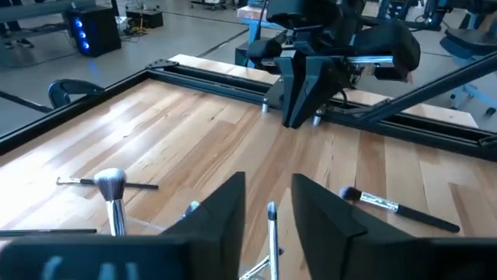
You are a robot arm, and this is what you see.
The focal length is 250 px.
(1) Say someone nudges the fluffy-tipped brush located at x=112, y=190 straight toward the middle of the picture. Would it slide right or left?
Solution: right
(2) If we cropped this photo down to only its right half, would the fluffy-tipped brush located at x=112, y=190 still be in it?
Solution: no
